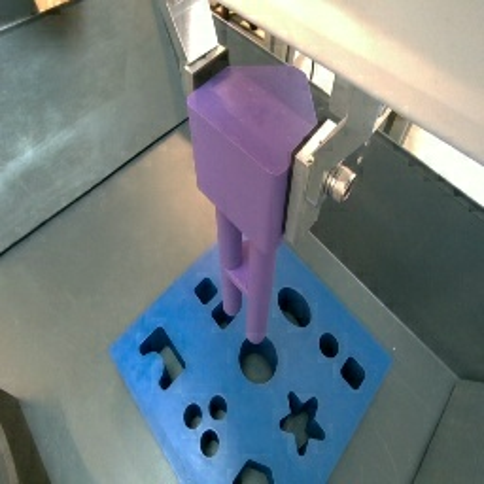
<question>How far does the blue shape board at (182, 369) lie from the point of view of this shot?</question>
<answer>357 millimetres</answer>
